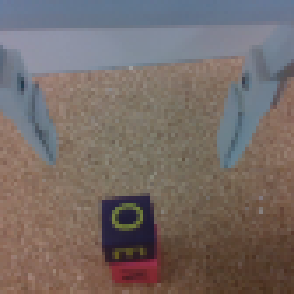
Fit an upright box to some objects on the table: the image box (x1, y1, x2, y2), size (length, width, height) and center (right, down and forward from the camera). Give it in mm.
red letter block: [108, 256, 158, 284], [33, 6, 36], [-10, 92, 268] mm

